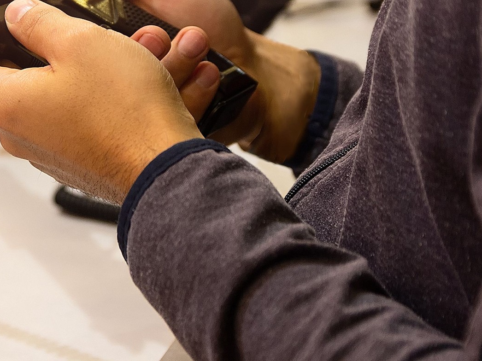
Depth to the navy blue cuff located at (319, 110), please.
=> Somewhere near 608 millimeters.
